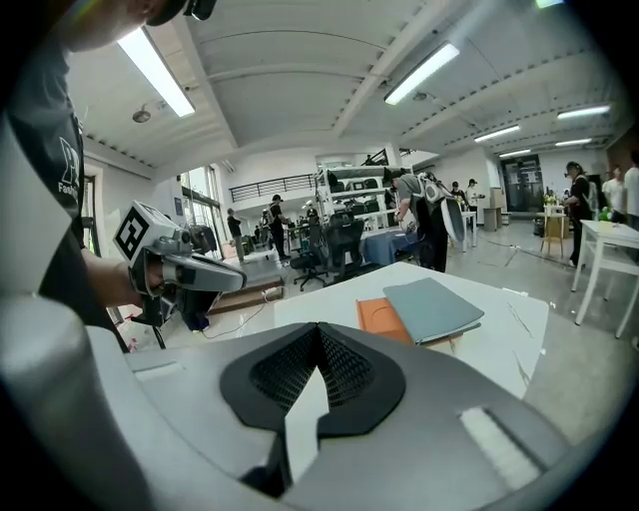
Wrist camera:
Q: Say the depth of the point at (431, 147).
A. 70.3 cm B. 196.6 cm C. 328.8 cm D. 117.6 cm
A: C
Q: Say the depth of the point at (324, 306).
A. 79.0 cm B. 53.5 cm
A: B
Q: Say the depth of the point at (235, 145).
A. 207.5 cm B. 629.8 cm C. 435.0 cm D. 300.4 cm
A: A
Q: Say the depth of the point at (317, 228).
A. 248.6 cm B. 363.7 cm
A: A
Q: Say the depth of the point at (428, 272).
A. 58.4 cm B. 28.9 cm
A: A
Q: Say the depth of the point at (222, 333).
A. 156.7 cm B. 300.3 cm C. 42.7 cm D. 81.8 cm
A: A
